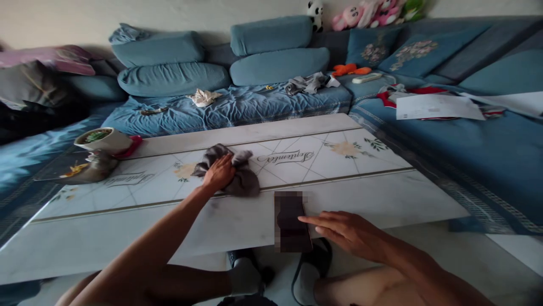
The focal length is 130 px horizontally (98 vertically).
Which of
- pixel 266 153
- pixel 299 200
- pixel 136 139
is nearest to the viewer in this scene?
pixel 299 200

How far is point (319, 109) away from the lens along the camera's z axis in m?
0.965

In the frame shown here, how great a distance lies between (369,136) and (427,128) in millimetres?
369

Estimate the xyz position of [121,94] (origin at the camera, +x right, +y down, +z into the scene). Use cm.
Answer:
(-128.5, -67.8, 118.0)

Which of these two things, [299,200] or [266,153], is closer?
[299,200]

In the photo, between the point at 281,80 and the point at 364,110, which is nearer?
the point at 364,110

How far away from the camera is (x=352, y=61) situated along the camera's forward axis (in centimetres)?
118.0

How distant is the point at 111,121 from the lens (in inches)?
37.33

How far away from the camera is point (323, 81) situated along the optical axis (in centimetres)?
107.5

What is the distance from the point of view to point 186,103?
107.2 centimetres

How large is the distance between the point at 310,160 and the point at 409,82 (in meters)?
1.193

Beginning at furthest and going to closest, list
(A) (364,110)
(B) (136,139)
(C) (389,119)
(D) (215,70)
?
(D) (215,70) → (A) (364,110) → (C) (389,119) → (B) (136,139)

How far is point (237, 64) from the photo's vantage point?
112.6cm

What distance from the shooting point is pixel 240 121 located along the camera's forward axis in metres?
0.954

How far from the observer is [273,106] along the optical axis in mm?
916

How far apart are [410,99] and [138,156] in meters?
1.428

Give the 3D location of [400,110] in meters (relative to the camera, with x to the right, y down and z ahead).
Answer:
(0.746, -0.301, 0.730)

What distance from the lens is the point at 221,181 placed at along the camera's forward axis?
1.324 feet

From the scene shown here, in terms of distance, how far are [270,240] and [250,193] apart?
15.1 cm

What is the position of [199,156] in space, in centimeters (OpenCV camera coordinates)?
(-27.1, 2.6, 54.3)

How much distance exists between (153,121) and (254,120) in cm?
70.8

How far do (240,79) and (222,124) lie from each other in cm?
64.9
